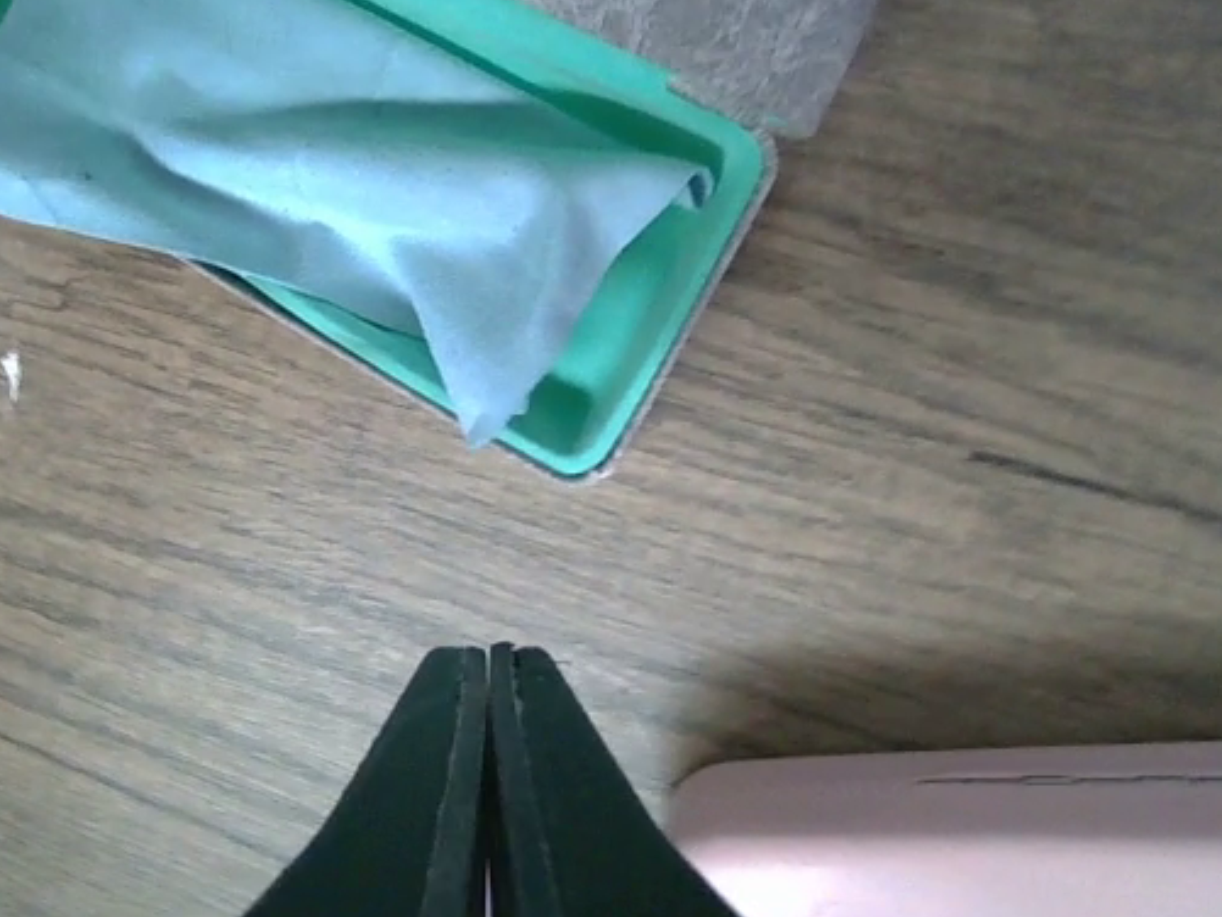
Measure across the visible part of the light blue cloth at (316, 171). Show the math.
True size ≈ 5.1 cm
Endpoints: (265, 276), (390, 22)
Size in pixels = sqrt((390 - 265)^2 + (276 - 22)^2) = 283 px
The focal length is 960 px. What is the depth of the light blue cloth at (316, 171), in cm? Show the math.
Depth = focal length * true size / size in pixels = 960 * 5.1 / 283 = 17.3 cm
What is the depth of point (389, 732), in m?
0.07
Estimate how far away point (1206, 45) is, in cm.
14.4
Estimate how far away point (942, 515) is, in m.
0.16
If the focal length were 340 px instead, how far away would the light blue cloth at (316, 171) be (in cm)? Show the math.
Depth = focal length * true size / size in pixels = 340 * 5.1 / 283 = 6.1 cm
